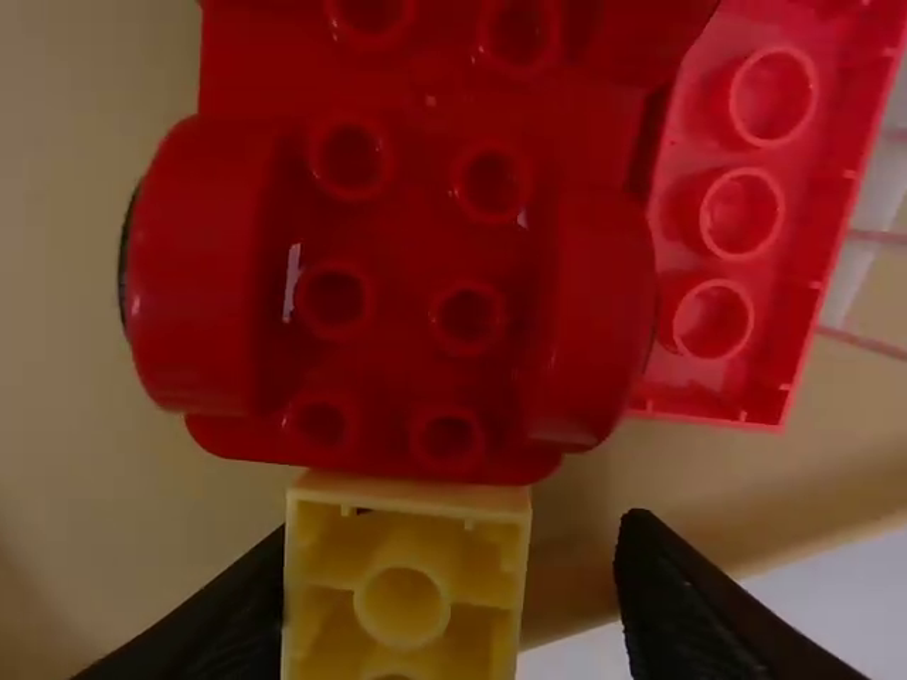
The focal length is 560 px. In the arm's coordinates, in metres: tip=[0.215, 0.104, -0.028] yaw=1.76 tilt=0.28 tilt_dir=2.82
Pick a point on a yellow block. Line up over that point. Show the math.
Yellow block: at (400, 602)
Going straight down, the gripper lands at: (468, 546)
Error right in the picture: about -0.012 m
Error up in the picture: about 0.007 m (measured in the arm's xy plane; from this camera angle, the point appears below the landing spot)
Picture right, in the arm's axes = (cos(yaw), sin(yaw)) = (cos(1.76), sin(1.76)) = (-0.188, 0.982)
Picture up, in the arm's axes = (-sin(yaw), cos(yaw)) = (-0.982, -0.188)
Move = error right * picture right + error up * picture up = -0.012 * (-0.188, 0.982) + 0.007 * (-0.982, -0.188) = (-0.005, -0.013) m
New position = tip + move = (0.215, 0.104) + (-0.005, -0.013) = (0.210, 0.091) m
Distance to move = sqrt((-0.005)^2 + (-0.013)^2) = 0.014 m
Lined up before moving (within 0.02 m)? 0.014 < 0.02, so yes
